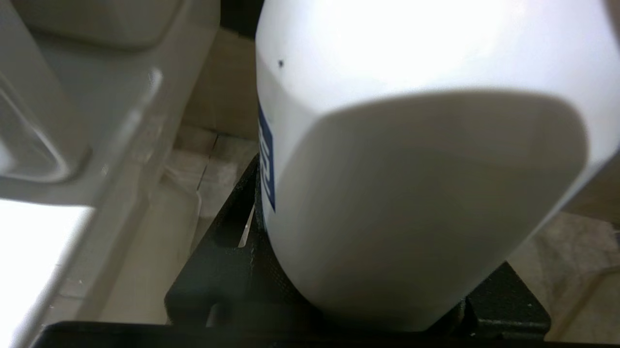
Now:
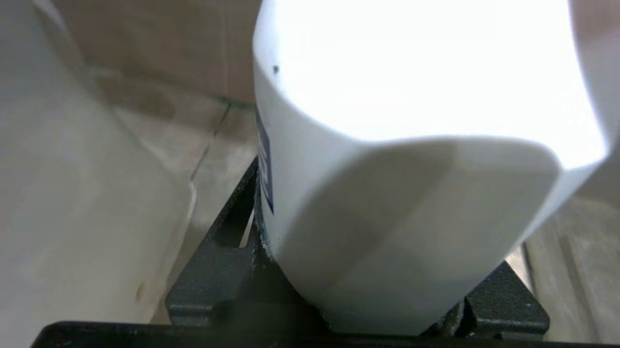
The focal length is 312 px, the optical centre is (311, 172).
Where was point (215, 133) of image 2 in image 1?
[209, 156]
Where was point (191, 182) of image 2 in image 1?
[197, 191]
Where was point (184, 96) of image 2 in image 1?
[187, 130]
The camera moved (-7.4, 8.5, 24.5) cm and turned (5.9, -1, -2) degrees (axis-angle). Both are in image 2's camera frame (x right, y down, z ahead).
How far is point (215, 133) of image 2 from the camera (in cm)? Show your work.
Match in image 1: (209, 156)
Lens distortion: small
Corrected for the turn = (209, 156) rotated by (-5.9, 1, 2) degrees = (215, 185)
Disparity in y = 185 − 133 = 52 px
Pixels from centre = 185 − 172 = 13 px
Depth = (focal length × move down − pixels from centre × move ahead) ÷ disparity = (312 × 8.5 − 13 × 24.5) ÷ 52 = (2652 − 318.5) ÷ 52 = 2333.5 ÷ 52 = 44.9 cm
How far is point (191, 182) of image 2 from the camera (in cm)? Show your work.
Match in image 1: (197, 191)
Lens distortion: small
Corrected for the turn = (197, 191) rotated by (-5.9, 1, 2) degrees = (201, 219)
Disparity in y = 219 − 182 = 37 px
Pixels from centre = 219 − 172 = 47 px
Depth = (focal length × move down − pixels from centre × move ahead) ÷ disparity = (312 × 8.5 − 47 × 24.5) ÷ 37 = (2652 − 1151.5) ÷ 37 = 1500.5 ÷ 37 = 40.6 cm
